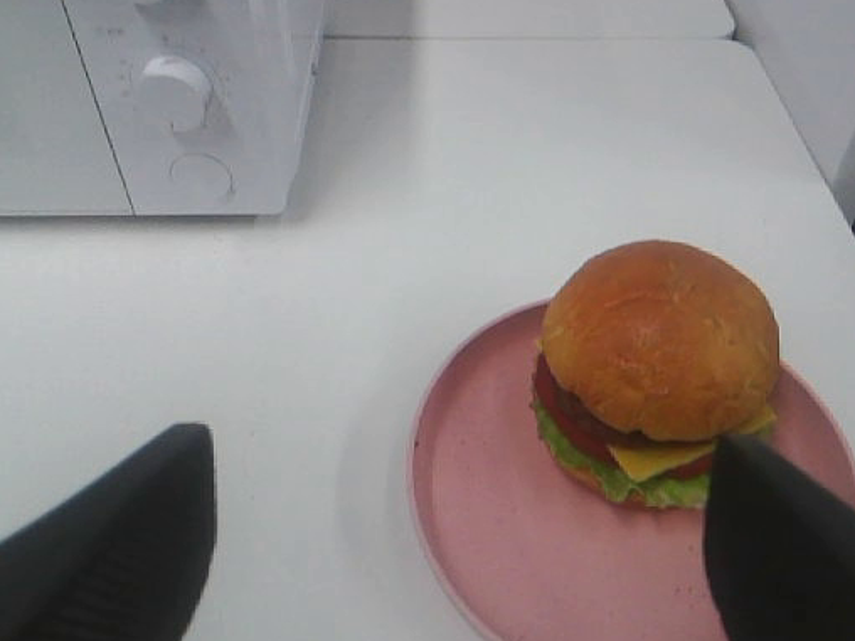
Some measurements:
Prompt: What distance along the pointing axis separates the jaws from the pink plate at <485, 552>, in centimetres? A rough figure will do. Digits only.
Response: 21

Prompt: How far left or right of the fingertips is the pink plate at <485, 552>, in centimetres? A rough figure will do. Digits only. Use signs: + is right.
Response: 1

